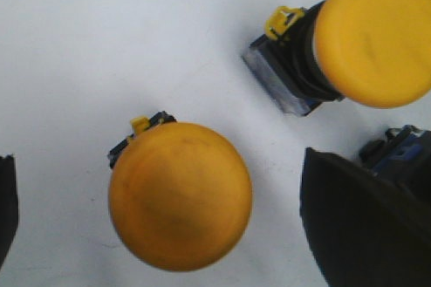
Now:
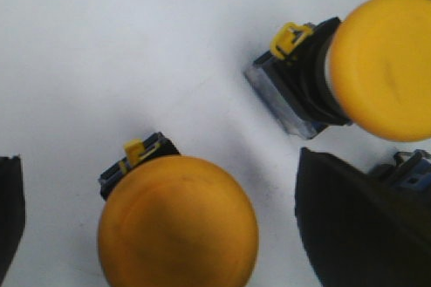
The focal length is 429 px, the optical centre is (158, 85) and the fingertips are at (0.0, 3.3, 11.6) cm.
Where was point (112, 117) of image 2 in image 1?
[119, 99]
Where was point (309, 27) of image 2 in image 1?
[301, 10]
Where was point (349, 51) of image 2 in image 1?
[332, 26]
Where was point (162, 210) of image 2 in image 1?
[166, 169]
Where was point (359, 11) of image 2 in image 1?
out of view
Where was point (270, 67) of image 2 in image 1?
[266, 49]
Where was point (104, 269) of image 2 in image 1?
[115, 224]
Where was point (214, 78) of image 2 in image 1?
[213, 62]
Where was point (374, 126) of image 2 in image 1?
[358, 94]
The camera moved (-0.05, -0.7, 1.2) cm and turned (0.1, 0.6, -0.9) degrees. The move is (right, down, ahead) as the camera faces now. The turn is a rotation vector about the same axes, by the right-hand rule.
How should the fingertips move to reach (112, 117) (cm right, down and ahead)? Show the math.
In image 1: (119, 99)
Lens distortion: small
Corrected for the turn = (119, 99) rotated by (-0.1, -0.6, 0.9) degrees = (114, 99)
Parallax in y = 99 - 117 = -18 px
Pixels from centre = 99 - 85 = 14 px
Depth = (focal length × move down - pixels from centre × move ahead) / parallax = (429 × (-0.7) - 14 × 1.2) / (-18) = (-300.3 - 16.8) / (-18) = -317.1 / (-18) = 17.6 cm
Right of the camera = (x - centre x) × depth / focal length = (112 - 158) × 17.6 / 429 = -1.9 cm
Down from the camera = (y - centre y) × depth / focal length = (117 - 85) × 17.6 / 429 = 1.3 cm
Offset = (right, down, depth) - fingertips = (-1.9, 1.3, 17.6) - (0.0, 3.3, 11.6) = (-1.9, -2.0, 6.0) cm
Between the fingers? no
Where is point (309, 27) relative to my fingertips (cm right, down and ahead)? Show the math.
In image 1: (301, 10)
Lens distortion: small
Corrected for the turn = (301, 10) rotated by (-0.1, -0.6, 0.9) degrees = (297, 13)
Parallax in y = 13 - 27 = -14 px
Pixels from centre = 13 - 85 = -72 px
Depth = (focal length × move down - pixels from centre × move ahead) / parallax = (429 × (-0.7) - (-72) × 1.2) / (-14) = (-300.3 - (-86.4)) / (-14) = -213.9 / (-14) = 15.3 cm
Right of the camera = (x - centre x) × depth / focal length = (309 - 158) × 15.3 / 429 = 5.4 cm
Down from the camera = (y - centre y) × depth / focal length = (27 - 85) × 15.3 / 429 = -2.1 cm
Offset = (right, down, depth) - fingertips = (5.4, -2.1, 15.3) - (0.0, 3.3, 11.6) = (5.4, -5.4, 3.7) cm
Between the fingers? no
